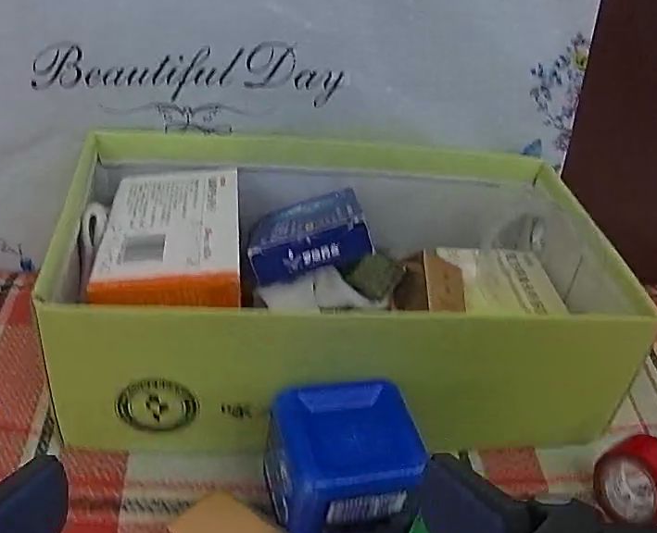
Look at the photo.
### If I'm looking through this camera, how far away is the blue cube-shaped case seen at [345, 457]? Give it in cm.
25.2

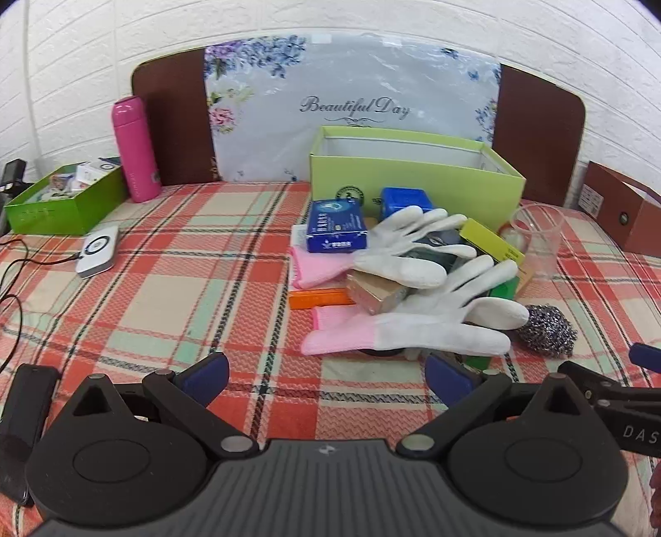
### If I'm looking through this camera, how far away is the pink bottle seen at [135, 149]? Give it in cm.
42.5

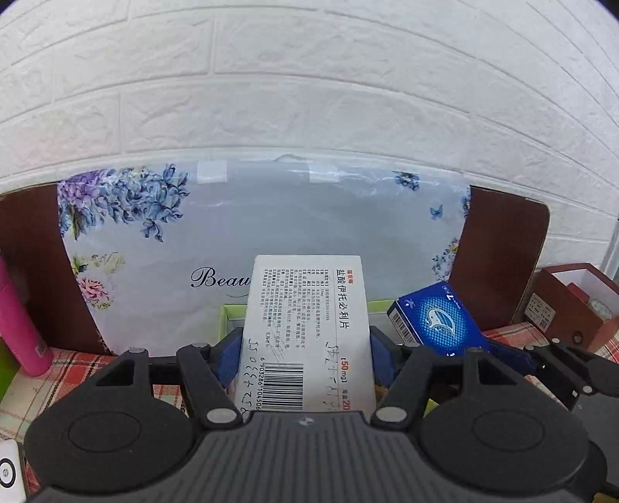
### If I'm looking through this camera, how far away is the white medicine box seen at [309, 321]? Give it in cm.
14.2

